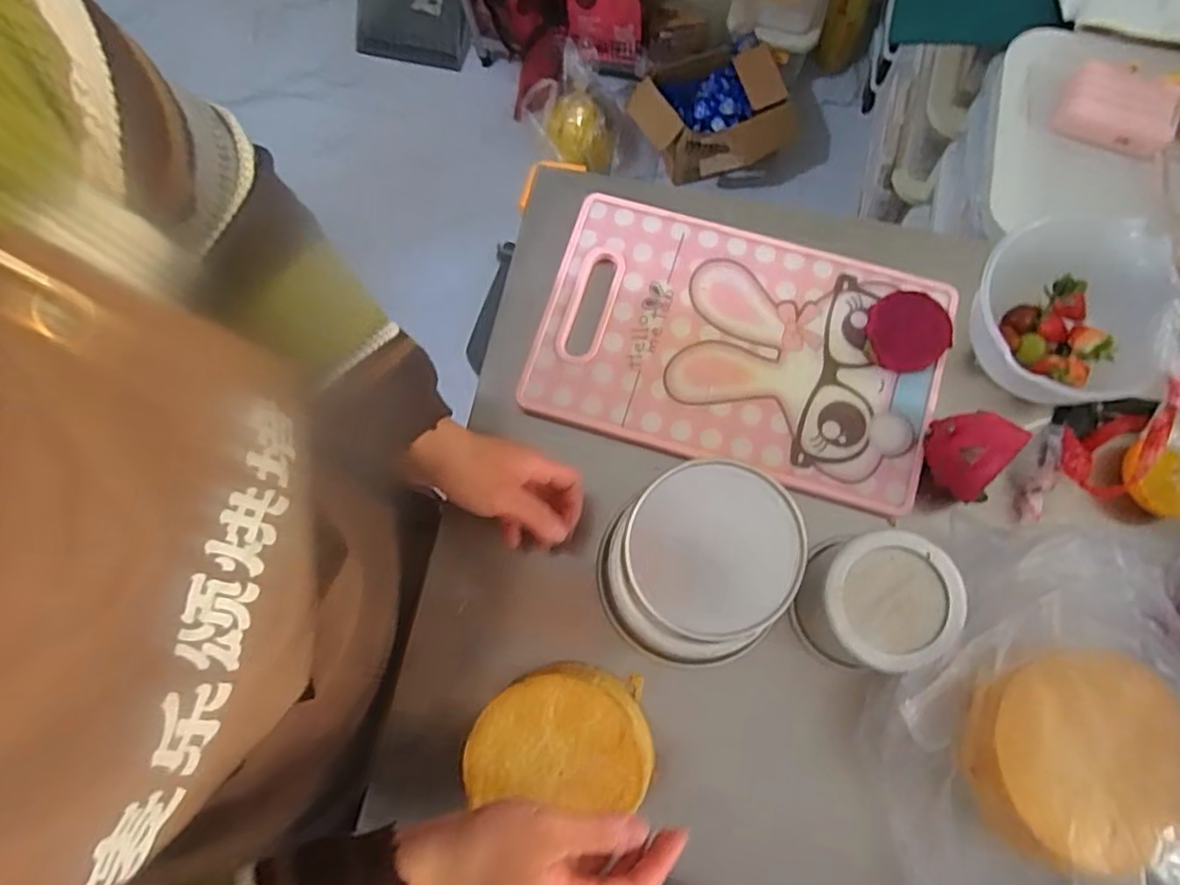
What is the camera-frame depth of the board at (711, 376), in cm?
60.2
